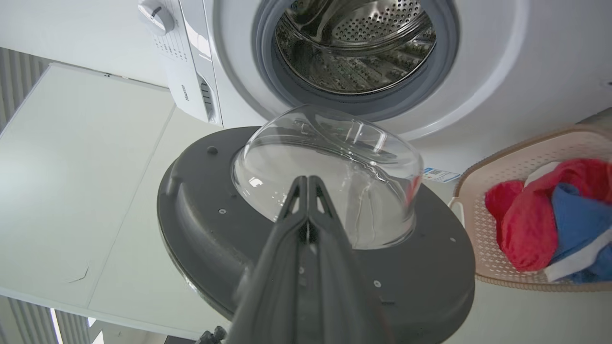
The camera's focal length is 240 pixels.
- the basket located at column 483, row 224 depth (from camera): 51.9 centimeters
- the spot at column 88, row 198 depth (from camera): 114.8 centimeters
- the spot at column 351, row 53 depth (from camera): 79.9 centimeters
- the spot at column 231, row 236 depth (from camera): 22.9 centimeters
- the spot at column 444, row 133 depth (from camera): 51.4 centimeters
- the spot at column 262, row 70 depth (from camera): 46.2 centimeters
